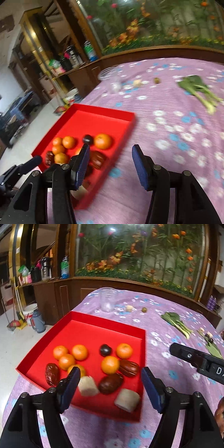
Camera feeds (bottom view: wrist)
Q1. Looking at this photo, what's the depth of the worktop at (160, 323) in mm?
A1. approx. 396mm

Q2. Depth-wise, the grey flask at (37, 321) or the dark plum at (105, 350): which comes first?
A2. the dark plum

Q3. dist pixel (126, 340) to the worktop at (160, 323) in mm?
A3. approx. 198mm

